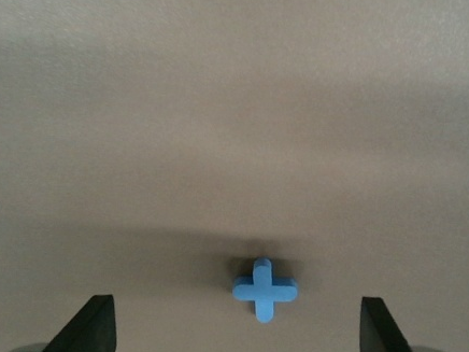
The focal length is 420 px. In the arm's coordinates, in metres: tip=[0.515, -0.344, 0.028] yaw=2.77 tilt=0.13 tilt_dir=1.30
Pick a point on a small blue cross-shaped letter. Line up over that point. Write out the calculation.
Small blue cross-shaped letter: at (263, 290)
Spot straight below the gripper: (240, 285)
Gap right in the picture ≈ 0.011 m
Gap up in the picture ≈ -0.003 m
Picture right, in the arm's axes = (cos(yaw), sin(yaw)) = (cos(2.77), sin(2.77)) = (-0.932, 0.363)
Picture up, in the arm's axes = (-sin(yaw), cos(yaw)) = (-0.363, -0.932)
Move = gap right × picture right + gap up × picture up = 0.011 × (-0.932, 0.363) + (-0.003) × (-0.363, -0.932) = (-0.009, 0.007) m
New position = tip + move = (0.515, -0.344) + (-0.009, 0.007) = (0.506, -0.337) m
Distance to move = √((-0.009)² + 0.007²) = 0.011 m
Lined up before moving (within 0.02 m)? 0.011 < 0.02, so yes
